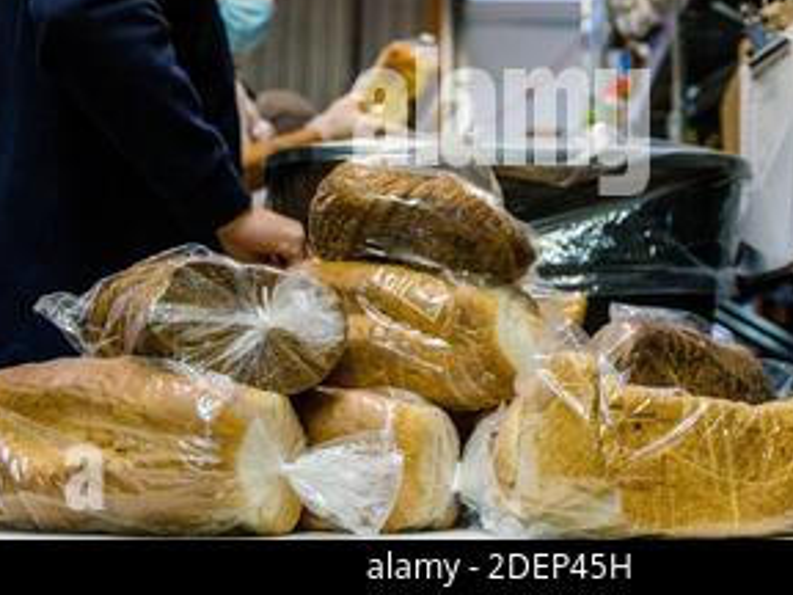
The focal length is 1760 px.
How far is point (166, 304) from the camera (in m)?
1.570
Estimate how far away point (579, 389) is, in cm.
154.4
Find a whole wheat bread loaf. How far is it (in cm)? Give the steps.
Position in the image: (417, 221)
Endpoints: (312, 202), (532, 246)
Size in pixels = sqrt((532 - 312)^2 + (246 - 202)^2) = 224 px
True size ≈ 22.1 cm
Distance from the camera = focal length * true size / size in pixels = 1760 * 22.1 / 224 = 173.6 cm
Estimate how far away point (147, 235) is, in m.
2.099
